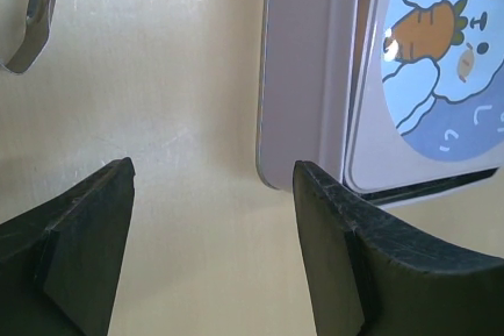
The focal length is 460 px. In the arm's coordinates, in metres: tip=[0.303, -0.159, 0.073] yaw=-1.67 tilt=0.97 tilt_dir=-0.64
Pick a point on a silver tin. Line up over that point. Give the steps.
Silver tin: pixel (303, 8)
Going straight down, the gripper lands at: (127, 143)
Gap right in the image ≈ 0.077 m
Gap up in the image ≈ 0.061 m
Image right, in the arm's axes = (cos(yaw), sin(yaw)) = (cos(-1.67), sin(-1.67)) = (-0.099, -0.995)
Image up, in the arm's axes = (-sin(yaw), cos(yaw)) = (0.995, -0.099)
Move = gap right × image right + gap up × image up = 0.077 × (-0.099, -0.995) + 0.061 × (0.995, -0.099) = (0.053, -0.083) m
Goal = tip + move = (0.303, -0.159) + (0.053, -0.083) = (0.356, -0.242) m
Length of the move = √(0.053² + (-0.083)²) = 0.098 m
Lined up before the move (within 0.02 m)? 0.098 ≥ 0.02, so no
